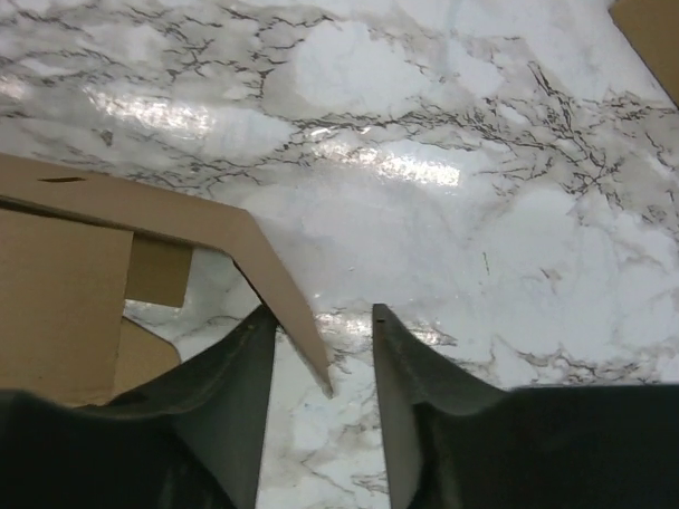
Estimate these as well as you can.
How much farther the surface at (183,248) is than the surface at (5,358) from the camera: 4.0 in.
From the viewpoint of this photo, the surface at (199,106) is 8.1 in away.
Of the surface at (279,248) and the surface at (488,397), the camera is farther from the surface at (279,248).
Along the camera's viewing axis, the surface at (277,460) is 9.7 in out.
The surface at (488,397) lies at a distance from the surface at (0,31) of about 9.5 in.
